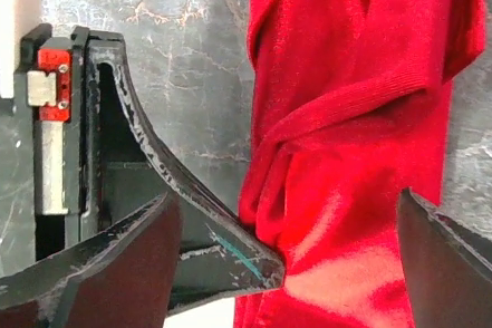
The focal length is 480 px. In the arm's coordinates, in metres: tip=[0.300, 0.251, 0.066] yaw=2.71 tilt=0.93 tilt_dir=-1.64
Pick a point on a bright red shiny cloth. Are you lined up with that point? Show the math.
Bright red shiny cloth: at (329, 163)
Where the gripper would land if lowered vertically: (327, 191)
Error right in the picture ~ 0.002 m
Error up in the picture ~ 0.011 m
Picture right, in the arm's axes = (cos(yaw), sin(yaw)) = (cos(2.71), sin(2.71)) = (-0.908, 0.418)
Picture up, in the arm's axes = (-sin(yaw), cos(yaw)) = (-0.418, -0.908)
Move = error right * picture right + error up * picture up = 0.002 * (-0.908, 0.418) + 0.011 * (-0.418, -0.908) = (-0.006, -0.009) m
New position = tip + move = (0.300, 0.251) + (-0.006, -0.009) = (0.294, 0.242) m
Distance to move = sqrt((-0.006)**2 + (-0.009)**2) = 0.011 m
Lined up (within 0.02 m)? 0.011 < 0.02, so yes
